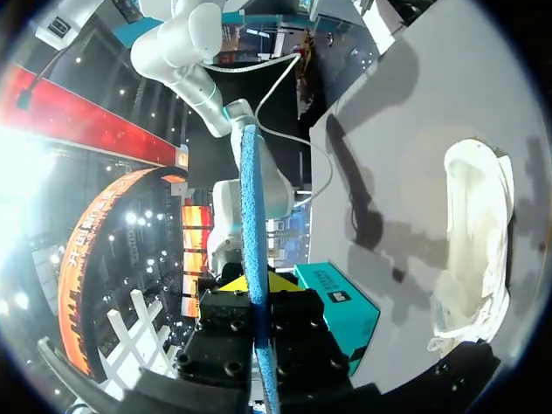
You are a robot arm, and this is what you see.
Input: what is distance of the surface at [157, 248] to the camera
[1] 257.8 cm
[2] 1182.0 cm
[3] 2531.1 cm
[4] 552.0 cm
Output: 4
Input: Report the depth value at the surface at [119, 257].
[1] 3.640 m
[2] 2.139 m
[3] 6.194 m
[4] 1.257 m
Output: 1
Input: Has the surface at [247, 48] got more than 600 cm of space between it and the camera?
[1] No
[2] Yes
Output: 1
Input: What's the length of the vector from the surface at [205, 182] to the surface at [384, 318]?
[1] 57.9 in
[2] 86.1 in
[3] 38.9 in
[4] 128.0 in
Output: 2
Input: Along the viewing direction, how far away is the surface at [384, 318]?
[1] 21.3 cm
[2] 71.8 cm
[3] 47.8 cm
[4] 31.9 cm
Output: 4
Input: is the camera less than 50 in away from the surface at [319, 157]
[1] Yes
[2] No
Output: 1
